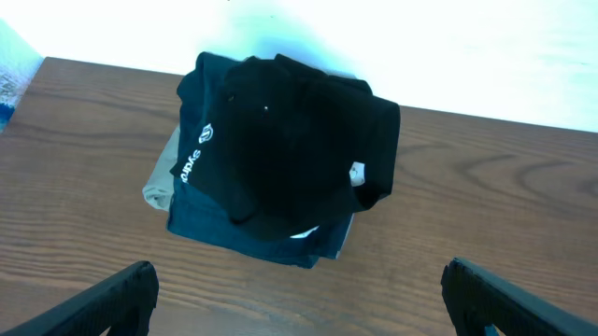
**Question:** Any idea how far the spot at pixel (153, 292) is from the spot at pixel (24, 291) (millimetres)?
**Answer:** Around 446 mm, point to point.

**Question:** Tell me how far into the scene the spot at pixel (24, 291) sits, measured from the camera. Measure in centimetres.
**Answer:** Maybe 38.9 cm.

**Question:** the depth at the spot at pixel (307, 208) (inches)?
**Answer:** 13.1 in, roughly.

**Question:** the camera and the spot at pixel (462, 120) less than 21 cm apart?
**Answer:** No

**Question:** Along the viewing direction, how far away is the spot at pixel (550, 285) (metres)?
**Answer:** The depth is 0.419 m.

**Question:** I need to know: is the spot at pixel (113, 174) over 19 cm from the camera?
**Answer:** Yes

